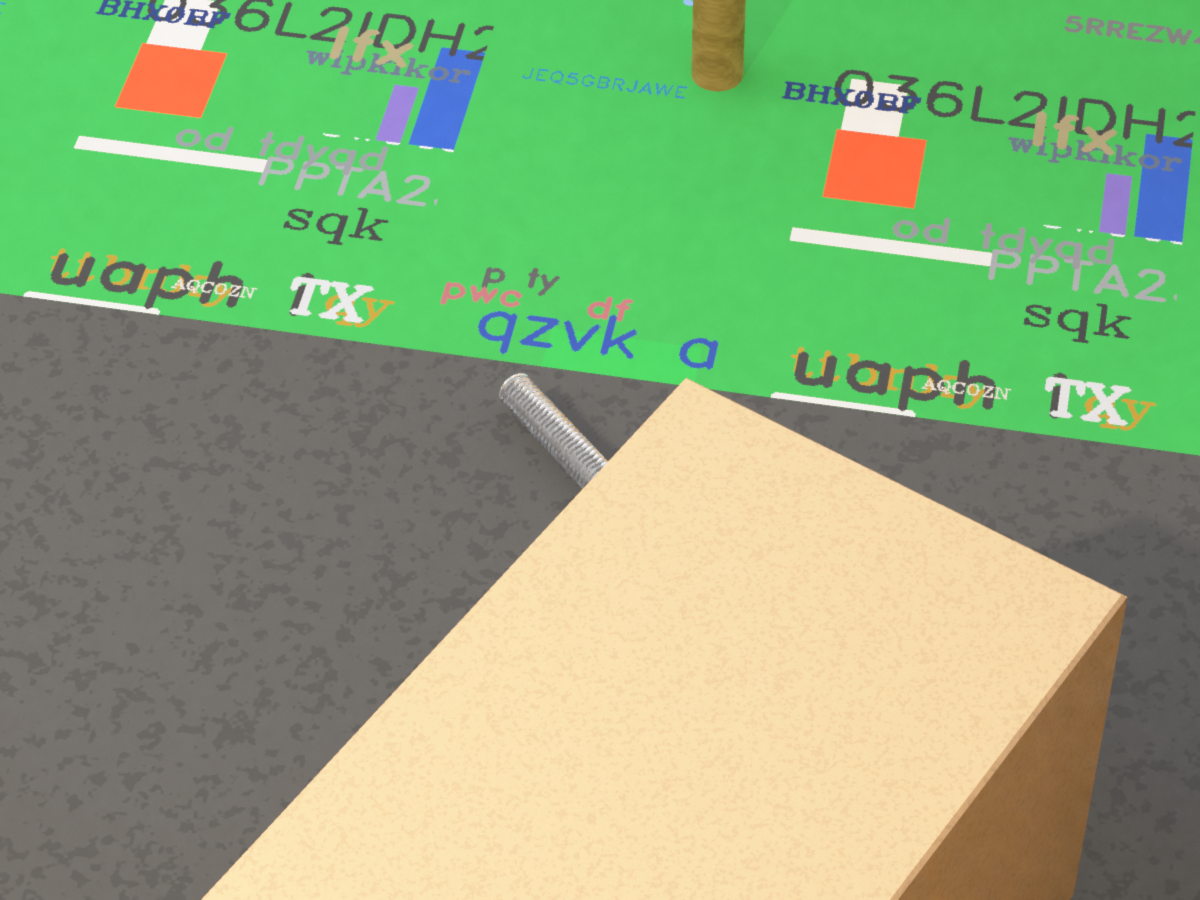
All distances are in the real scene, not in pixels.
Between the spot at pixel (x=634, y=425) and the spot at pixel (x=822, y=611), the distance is 6.1 in.
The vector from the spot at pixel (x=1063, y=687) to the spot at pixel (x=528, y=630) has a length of 3.5 in.
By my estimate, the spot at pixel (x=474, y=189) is 66.2 in from the camera.
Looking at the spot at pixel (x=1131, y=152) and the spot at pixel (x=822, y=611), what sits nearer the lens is the spot at pixel (x=822, y=611).
